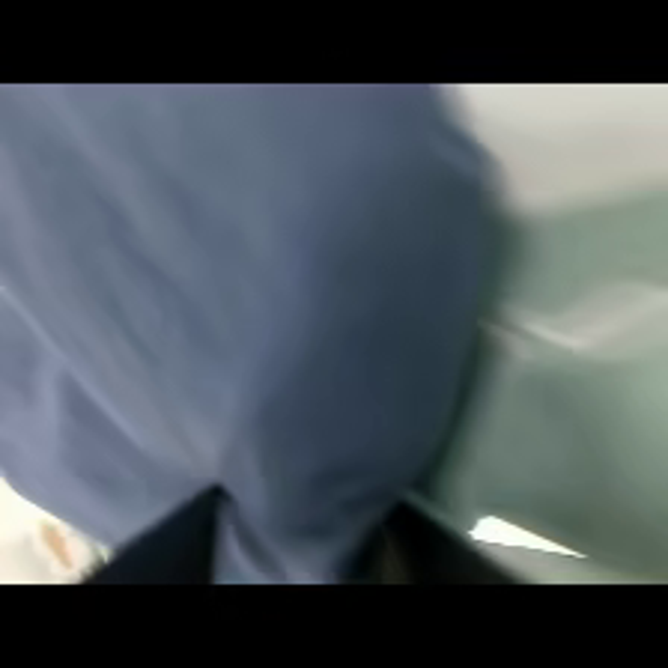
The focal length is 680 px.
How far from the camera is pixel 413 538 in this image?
15.8 centimetres

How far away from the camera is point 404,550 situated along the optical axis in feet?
0.520

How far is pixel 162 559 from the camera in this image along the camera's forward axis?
0.141 m
